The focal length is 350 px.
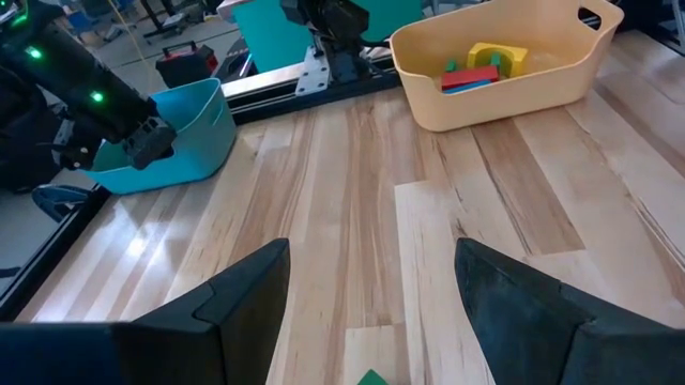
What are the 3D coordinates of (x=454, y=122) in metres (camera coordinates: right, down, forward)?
(0.117, -0.078, 0.369)

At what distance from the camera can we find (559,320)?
6.3 centimetres

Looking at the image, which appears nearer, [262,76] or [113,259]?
[113,259]

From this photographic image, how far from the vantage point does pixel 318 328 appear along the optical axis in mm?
259

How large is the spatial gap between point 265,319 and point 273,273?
0.011m

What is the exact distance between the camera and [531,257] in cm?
25.2

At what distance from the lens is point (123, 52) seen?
4009 mm

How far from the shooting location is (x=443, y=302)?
247mm

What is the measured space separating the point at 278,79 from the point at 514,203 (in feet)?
1.515

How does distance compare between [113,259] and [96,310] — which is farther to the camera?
[113,259]

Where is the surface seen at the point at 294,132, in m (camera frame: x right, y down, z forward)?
(-0.069, -0.088, 0.481)

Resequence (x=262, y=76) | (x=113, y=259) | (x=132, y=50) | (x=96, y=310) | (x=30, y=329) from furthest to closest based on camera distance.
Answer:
1. (x=132, y=50)
2. (x=262, y=76)
3. (x=113, y=259)
4. (x=96, y=310)
5. (x=30, y=329)

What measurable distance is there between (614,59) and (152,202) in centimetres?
59.1

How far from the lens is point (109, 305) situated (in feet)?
1.113

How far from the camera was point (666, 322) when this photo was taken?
0.654ft

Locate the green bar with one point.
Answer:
(370,376)

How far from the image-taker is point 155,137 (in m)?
0.364

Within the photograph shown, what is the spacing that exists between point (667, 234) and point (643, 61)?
24.7 cm

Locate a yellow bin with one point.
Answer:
[557, 64]
